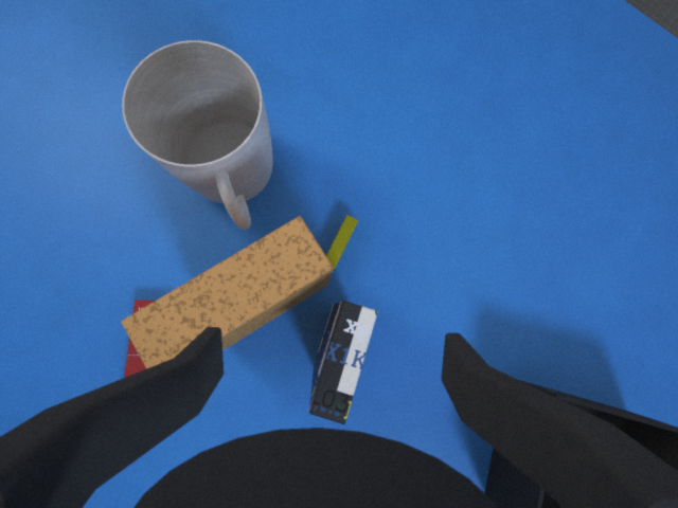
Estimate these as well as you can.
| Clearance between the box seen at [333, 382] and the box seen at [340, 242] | 32 millimeters |
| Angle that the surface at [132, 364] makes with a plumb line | 90 deg |
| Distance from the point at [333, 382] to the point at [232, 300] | 70 millimeters |
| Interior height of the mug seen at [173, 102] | 106 millimeters |
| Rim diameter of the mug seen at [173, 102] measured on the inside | 95 millimeters |
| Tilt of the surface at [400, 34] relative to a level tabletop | 0 deg |
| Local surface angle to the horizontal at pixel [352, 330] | 0 deg |
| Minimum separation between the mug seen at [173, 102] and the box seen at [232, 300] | 39 millimeters |
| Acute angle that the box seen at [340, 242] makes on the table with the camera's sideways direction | 64 deg |
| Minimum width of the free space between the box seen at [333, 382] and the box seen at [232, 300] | 18 millimeters |
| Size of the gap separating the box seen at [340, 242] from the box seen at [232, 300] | 6 millimeters |
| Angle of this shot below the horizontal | 81 deg |
